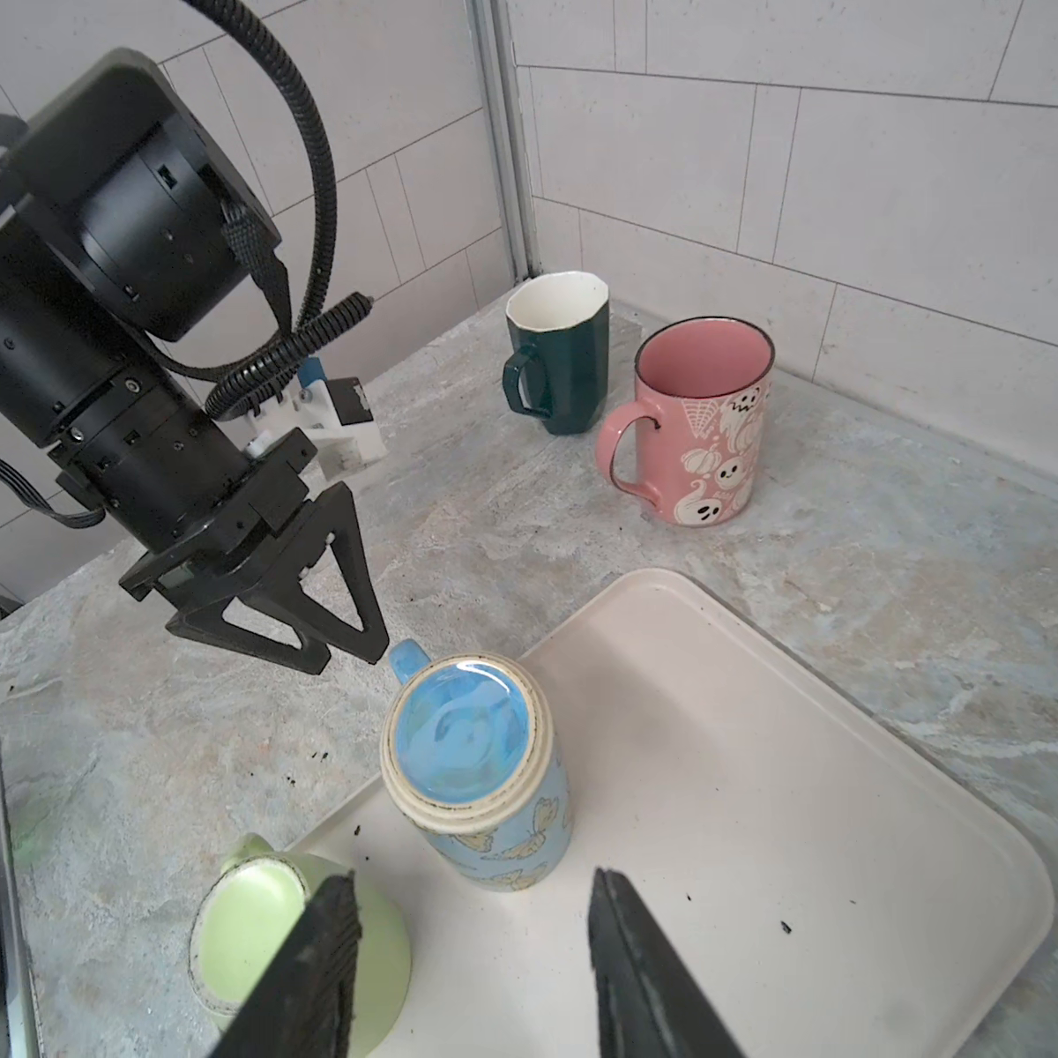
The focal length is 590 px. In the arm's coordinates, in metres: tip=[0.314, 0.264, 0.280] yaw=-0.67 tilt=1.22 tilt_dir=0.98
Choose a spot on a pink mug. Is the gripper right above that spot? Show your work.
Pink mug: pixel (704, 361)
Spot straight below the gripper: below the picture
Gap right in the picture ~ 0.149 m
Gap up in the picture ~ 0.369 m
Picture right, in the arm's axes = (cos(yaw), sin(yaw)) = (cos(-0.67), sin(-0.67)) = (0.784, -0.621)
Picture up, in the arm's axes = (-sin(yaw), cos(yaw)) = (0.621, 0.784)
Move = gap right * picture right + gap up * picture up = 0.149 * (0.784, -0.621) + 0.369 * (0.621, 0.784) = (0.346, 0.197) m
Goal = tip + move = (0.314, 0.264) + (0.346, 0.197) = (0.660, 0.461) m
Distance to move = sqrt(0.346**2 + 0.197**2) = 0.398 m
Lined up (within 0.02 m)? 0.398 >= 0.02, so no
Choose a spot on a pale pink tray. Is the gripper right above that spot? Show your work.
Pale pink tray: pixel (769, 813)
Spot straight below the gripper: below the picture
Gap right in the picture ~ 0.119 m
Gap up in the picture ~ 0.102 m
Picture right, in the arm's axes = (cos(yaw), sin(yaw)) = (cos(-0.67), sin(-0.67)) = (0.784, -0.621)
Picture up, in the arm's axes = (-sin(yaw), cos(yaw)) = (0.621, 0.784)
Move = gap right * picture right + gap up * picture up = 0.119 * (0.784, -0.621) + 0.102 * (0.621, 0.784) = (0.157, 0.006) m
Goal = tip + move = (0.314, 0.264) + (0.157, 0.006) = (0.471, 0.270) m
Distance to move = sqrt(0.157**2 + 0.006**2) = 0.157 m
Lined up (within 0.02 m)? 0.157 >= 0.02, so no
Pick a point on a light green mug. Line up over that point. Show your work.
Light green mug: pixel (257, 897)
Spot straight below the gripper: below the picture
Gap right in the picture ~ -0.127 m
Gap up in the picture ~ 0.052 m
Picture right, in the arm's axes = (cos(yaw), sin(yaw)) = (cos(-0.67), sin(-0.67)) = (0.784, -0.621)
Picture up, in the arm's axes = (-sin(yaw), cos(yaw)) = (0.621, 0.784)
Move = gap right * picture right + gap up * picture up = -0.127 * (0.784, -0.621) + 0.052 * (0.621, 0.784) = (-0.067, 0.120) m
Goal = tip + move = (0.314, 0.264) + (-0.067, 0.120) = (0.247, 0.384) m
Distance to move = sqrt((-0.067)**2 + 0.120**2) = 0.137 m
Already lined up (within 0.02 m)? 0.137 >= 0.02, so no
